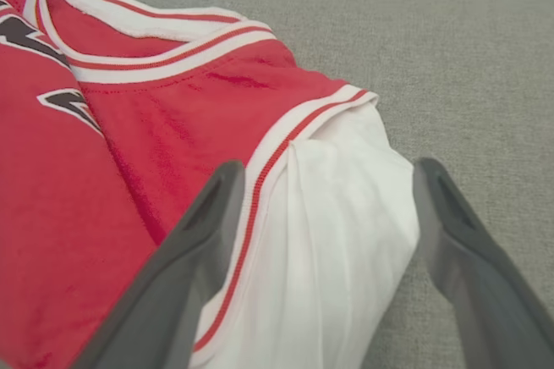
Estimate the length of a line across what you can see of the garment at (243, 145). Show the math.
True size ~ 10.1 cm
Endpoints: (134, 197), (363, 90)
Size in pixels = sqrt((363 - 134)**2 + (197 - 90)**2) = 253 px
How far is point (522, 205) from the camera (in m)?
0.164
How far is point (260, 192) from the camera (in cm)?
14.3
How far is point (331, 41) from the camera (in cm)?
22.3
